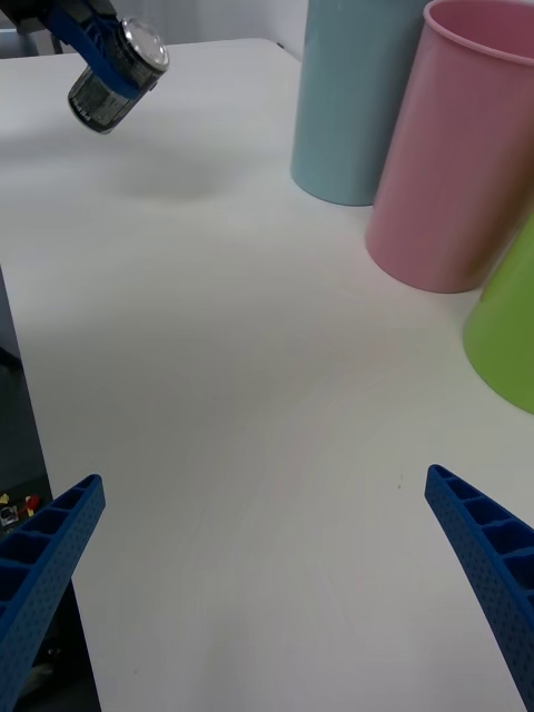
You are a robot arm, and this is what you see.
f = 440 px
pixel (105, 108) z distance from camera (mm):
428
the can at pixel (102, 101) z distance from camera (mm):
424
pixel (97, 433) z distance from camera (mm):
335
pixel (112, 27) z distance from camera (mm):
383
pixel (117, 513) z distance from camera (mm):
300
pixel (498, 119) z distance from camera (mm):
319
